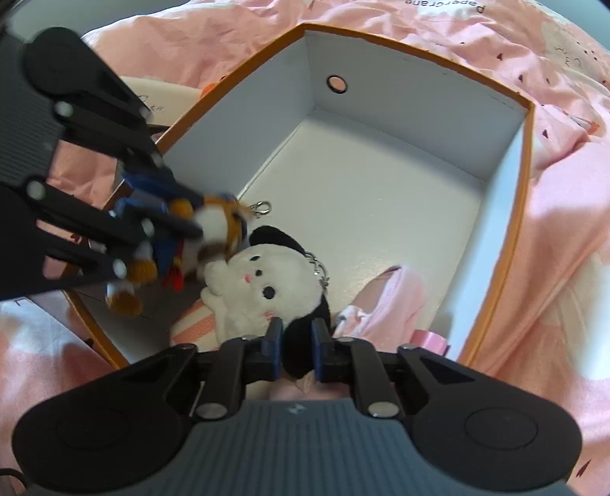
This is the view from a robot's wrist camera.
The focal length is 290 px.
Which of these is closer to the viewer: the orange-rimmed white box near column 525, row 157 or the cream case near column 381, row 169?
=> The nearer one is the orange-rimmed white box.
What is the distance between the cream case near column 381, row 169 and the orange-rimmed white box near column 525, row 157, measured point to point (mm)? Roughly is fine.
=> 141 mm
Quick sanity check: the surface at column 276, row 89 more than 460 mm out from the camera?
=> no
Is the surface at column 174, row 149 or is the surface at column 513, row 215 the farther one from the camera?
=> The surface at column 174, row 149 is farther.
